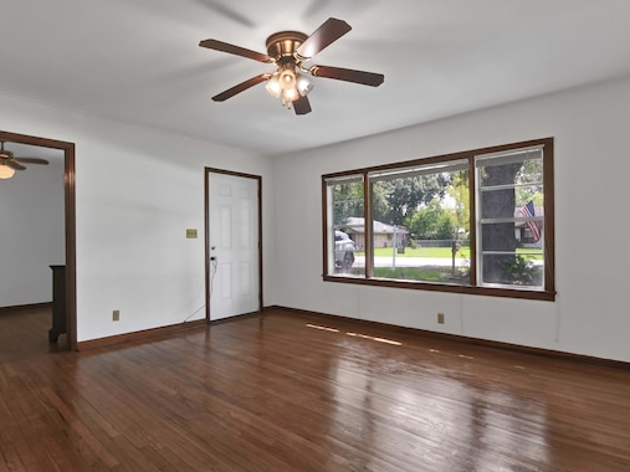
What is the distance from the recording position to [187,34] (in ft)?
8.06

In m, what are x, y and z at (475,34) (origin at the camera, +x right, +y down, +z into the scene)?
(1.10, -1.40, 2.67)

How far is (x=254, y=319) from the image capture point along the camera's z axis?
5.48m

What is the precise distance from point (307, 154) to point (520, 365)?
4006mm

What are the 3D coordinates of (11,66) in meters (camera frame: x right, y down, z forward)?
(-2.49, -1.39, 2.78)

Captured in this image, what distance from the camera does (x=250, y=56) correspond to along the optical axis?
2281 mm

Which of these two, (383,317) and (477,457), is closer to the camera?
(477,457)

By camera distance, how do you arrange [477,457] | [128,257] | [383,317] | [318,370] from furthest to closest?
[383,317] → [128,257] → [318,370] → [477,457]

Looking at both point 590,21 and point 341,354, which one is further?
point 341,354

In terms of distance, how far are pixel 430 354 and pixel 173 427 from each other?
271 centimetres

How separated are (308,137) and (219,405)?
3.71m

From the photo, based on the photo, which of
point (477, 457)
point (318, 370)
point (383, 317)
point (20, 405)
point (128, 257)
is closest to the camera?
point (477, 457)

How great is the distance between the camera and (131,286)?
426 cm

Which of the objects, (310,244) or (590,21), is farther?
(310,244)

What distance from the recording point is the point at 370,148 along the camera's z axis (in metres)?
5.21

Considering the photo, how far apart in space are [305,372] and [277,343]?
983 mm

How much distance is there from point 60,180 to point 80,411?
5867mm

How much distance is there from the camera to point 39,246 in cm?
636

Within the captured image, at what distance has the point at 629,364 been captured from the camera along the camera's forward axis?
11.6 ft

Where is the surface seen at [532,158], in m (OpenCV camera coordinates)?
(2.28, -0.82, 4.09)

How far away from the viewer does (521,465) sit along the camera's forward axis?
200 cm

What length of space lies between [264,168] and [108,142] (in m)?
2.57

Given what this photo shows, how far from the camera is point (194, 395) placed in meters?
2.72
